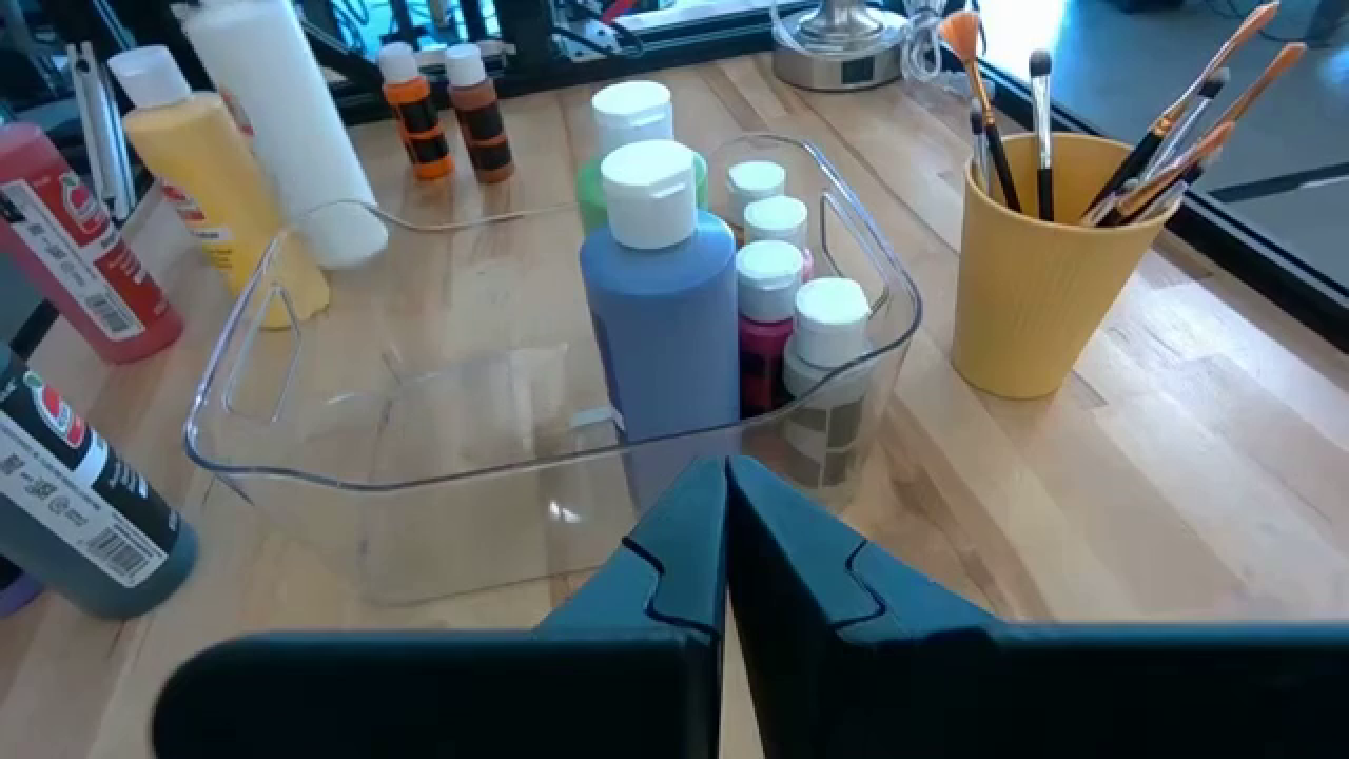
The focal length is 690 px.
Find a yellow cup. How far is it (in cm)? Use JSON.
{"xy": [1046, 270], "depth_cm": 27.6}
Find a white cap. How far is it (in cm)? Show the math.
Pixel: (648, 167)
Edge pixels: (645, 142), (654, 247)
Size in pixels = sqrt((654 - 645)^2 + (247 - 142)^2) = 105 px
Physical size ≈ 3.1 cm
Depth = focal length * physical size / size in pixels = 690 * 3.1 / 105 = 20.4 cm
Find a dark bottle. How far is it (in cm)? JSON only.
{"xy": [471, 85], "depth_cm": 51.2}
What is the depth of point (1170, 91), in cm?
224.9
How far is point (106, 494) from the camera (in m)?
0.270
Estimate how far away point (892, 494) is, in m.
0.306
